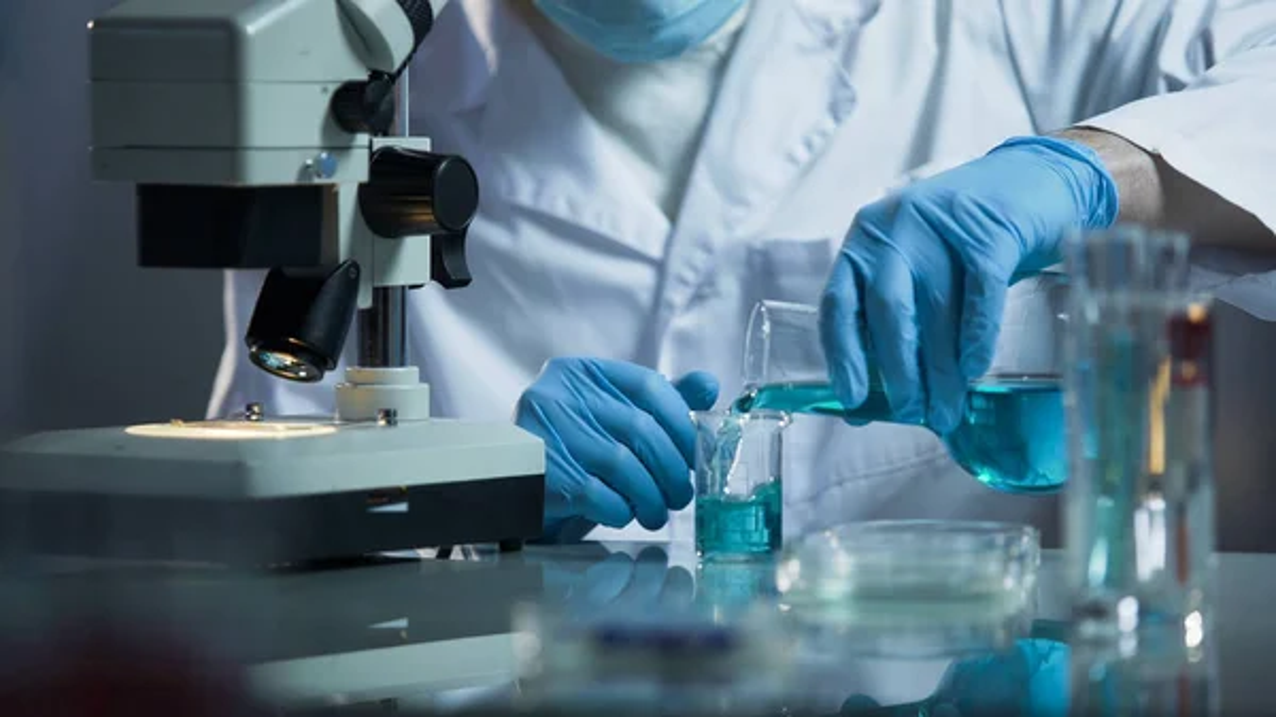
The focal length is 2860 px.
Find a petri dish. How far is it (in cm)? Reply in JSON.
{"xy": [911, 571], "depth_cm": 98.8}
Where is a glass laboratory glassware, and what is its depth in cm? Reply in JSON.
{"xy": [1138, 437], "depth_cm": 93.5}
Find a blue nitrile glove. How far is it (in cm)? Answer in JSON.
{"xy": [953, 271], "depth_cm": 127.1}
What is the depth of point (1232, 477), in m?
1.893
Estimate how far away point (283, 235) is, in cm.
113.1
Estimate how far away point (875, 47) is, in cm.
177.4
